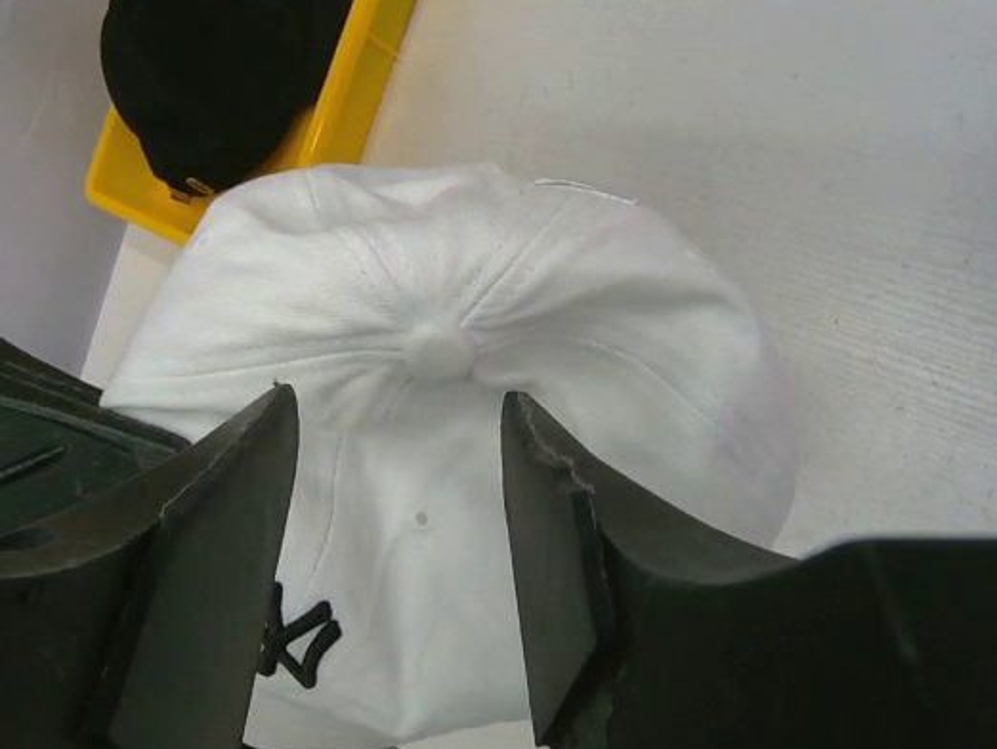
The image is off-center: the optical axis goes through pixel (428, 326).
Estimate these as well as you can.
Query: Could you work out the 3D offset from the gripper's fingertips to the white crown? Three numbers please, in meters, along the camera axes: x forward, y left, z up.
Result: (0.031, -0.011, 0.014)
